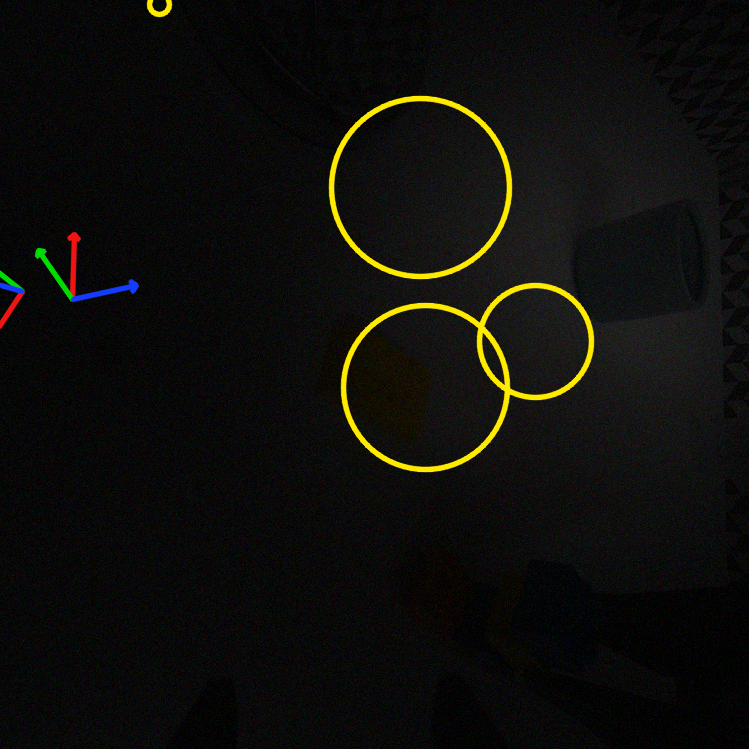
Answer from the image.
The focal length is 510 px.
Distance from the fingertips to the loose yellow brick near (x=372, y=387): 158 mm.
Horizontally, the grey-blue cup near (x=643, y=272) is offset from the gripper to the right.
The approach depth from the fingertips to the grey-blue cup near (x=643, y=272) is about 316 mm.
